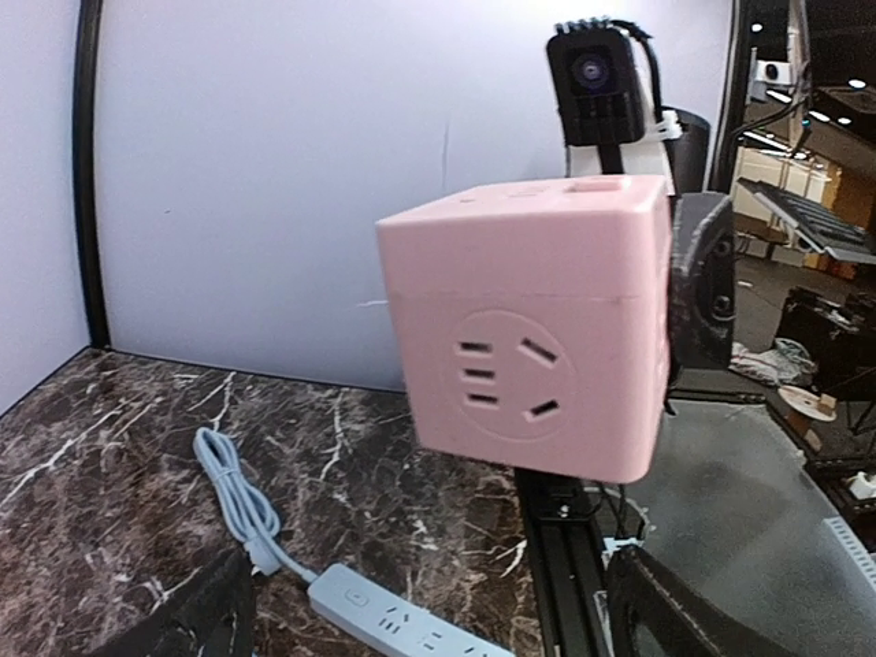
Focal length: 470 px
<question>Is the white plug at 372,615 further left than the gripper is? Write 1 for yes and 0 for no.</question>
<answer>1</answer>
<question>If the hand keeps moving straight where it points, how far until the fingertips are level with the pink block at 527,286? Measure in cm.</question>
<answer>Roughly 1.8 centimetres</answer>
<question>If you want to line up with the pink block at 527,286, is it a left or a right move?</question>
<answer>Right</answer>
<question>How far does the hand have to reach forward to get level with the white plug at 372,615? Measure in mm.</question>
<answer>Roughly 141 millimetres</answer>
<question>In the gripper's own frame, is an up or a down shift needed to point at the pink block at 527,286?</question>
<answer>Up</answer>
